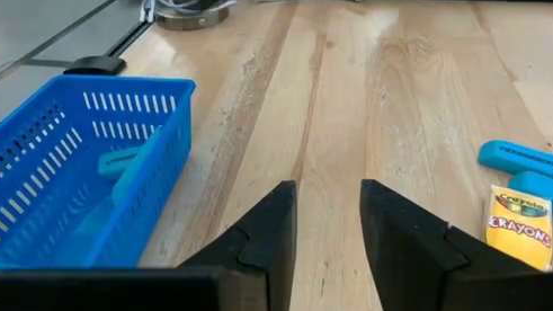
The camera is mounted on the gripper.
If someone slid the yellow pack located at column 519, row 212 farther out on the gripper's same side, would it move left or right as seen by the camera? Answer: right
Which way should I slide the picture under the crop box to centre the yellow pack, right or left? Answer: left
